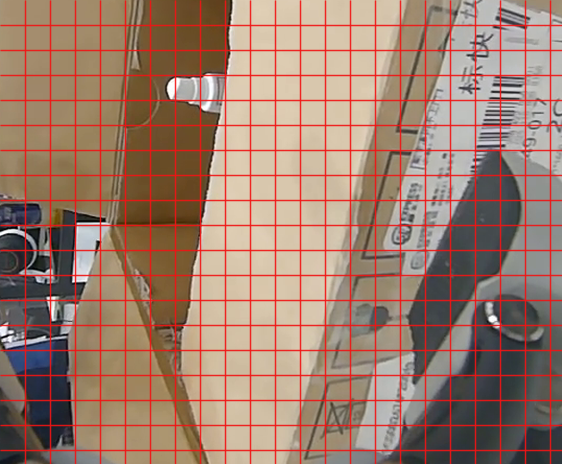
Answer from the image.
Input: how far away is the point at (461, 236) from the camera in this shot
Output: Around 0.094 m.
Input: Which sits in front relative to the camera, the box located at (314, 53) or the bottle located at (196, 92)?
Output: The box.
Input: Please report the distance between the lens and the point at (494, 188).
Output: Around 0.092 m.
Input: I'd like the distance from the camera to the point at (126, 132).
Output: Around 0.401 m.
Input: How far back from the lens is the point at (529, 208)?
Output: Around 0.084 m.
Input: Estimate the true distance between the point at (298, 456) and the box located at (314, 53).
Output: Around 0.123 m.
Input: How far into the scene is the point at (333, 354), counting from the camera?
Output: Around 0.155 m.
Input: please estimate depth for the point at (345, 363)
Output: Around 0.159 m.
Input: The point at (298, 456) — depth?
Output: Around 0.173 m.
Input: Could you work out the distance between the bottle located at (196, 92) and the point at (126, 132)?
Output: Around 0.108 m.
